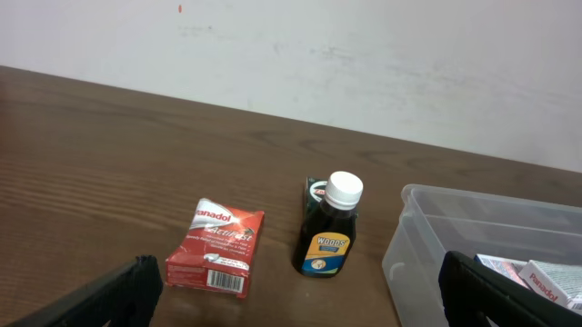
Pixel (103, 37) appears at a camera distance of 527 mm.
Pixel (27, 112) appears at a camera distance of 446 mm.
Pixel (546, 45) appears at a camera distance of 524 mm.
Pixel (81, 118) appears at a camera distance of 461 mm.
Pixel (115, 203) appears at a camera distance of 328 mm.
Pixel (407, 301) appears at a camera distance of 270 mm.
